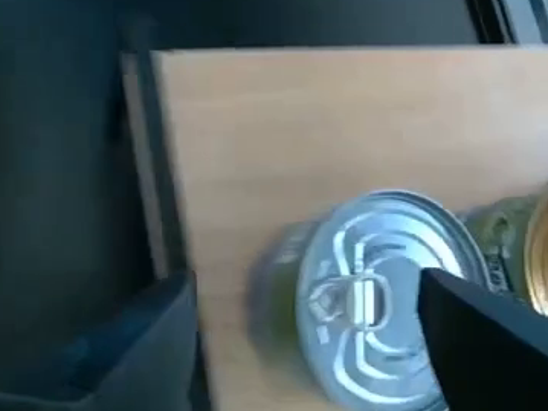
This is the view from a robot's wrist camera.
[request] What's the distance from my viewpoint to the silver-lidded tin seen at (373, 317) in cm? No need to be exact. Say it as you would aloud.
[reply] twenty-one centimetres
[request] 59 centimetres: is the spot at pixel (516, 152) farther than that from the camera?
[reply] no
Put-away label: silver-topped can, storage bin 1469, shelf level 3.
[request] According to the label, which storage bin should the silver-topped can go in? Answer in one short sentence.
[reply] It should go in storage bin 1469.
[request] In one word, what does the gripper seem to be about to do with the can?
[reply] Grasping
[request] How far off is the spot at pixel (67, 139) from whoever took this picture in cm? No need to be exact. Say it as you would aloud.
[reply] thirty-five centimetres
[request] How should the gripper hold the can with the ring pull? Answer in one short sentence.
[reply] Grip it firmly around its sides and avoid tugging the ring pull.
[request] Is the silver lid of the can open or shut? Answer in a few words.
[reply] Shut, with the tab down
